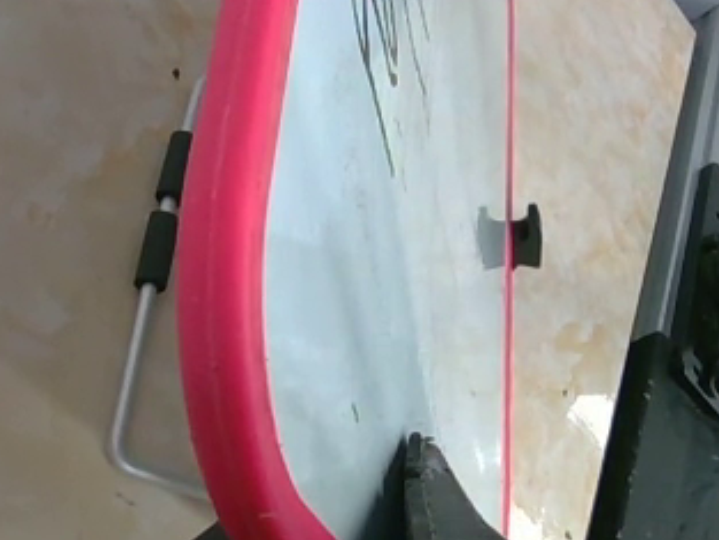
Prompt: depth from camera for point 465,538
No need to be exact.
Response: Estimated at 10cm.

Prompt: depth from camera for point 348,35
No need to be exact.
Response: Estimated at 11cm.

Prompt: depth from camera for point 600,327
No need to be exact.
Response: Estimated at 46cm.

Prompt: depth from camera for point 102,403
No need to be exact.
Response: Estimated at 25cm.

Prompt: depth from camera for point 398,495
No need to be exact.
Response: Estimated at 12cm.

Prompt: depth from camera for point 152,166
No need to be exact.
Response: Estimated at 30cm.

